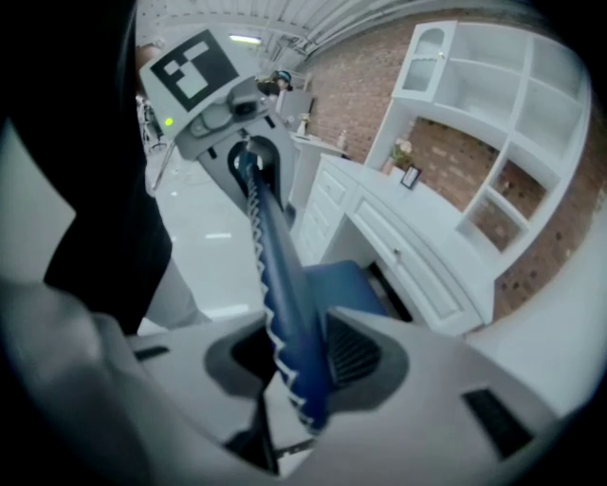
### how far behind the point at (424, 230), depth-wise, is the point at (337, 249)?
~47.7 centimetres

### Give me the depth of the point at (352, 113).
~130.9 centimetres

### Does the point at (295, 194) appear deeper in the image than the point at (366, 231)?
yes

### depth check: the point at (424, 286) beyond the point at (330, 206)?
no

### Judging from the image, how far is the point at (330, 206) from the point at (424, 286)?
~57.4 centimetres

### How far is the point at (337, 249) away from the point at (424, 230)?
~52.1 centimetres

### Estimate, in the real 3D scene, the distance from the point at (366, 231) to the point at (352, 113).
~165.9 centimetres

